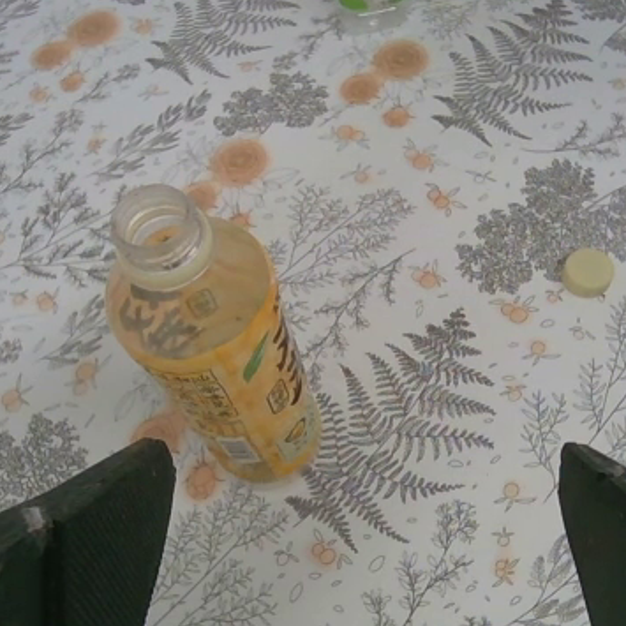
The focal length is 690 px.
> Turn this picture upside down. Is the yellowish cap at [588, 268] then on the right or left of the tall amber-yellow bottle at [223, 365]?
left
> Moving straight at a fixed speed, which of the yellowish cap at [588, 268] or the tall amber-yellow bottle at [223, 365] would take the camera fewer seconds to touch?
the tall amber-yellow bottle
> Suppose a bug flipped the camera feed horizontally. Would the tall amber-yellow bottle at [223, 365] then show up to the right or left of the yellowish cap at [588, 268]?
right
